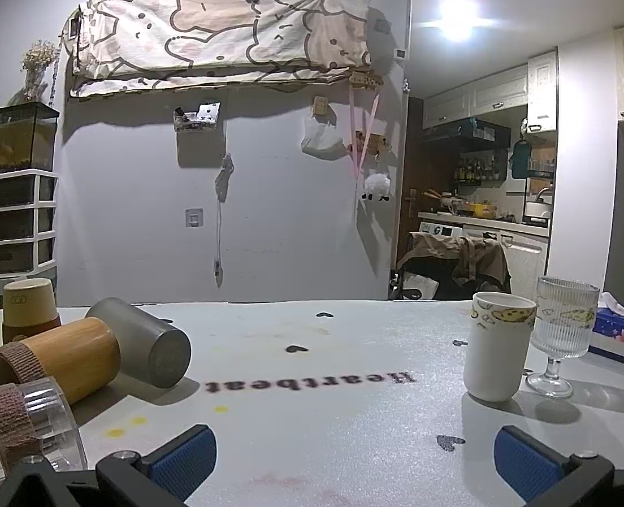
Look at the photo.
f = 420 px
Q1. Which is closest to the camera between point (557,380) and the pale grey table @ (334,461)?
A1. the pale grey table @ (334,461)

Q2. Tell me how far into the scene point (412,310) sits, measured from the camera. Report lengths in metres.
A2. 0.724 metres

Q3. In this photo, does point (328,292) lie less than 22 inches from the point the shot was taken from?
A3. no

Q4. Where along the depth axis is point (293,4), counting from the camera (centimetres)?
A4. 121.9 centimetres

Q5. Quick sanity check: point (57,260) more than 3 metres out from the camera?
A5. no

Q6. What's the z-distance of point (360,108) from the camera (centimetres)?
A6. 131.8 centimetres

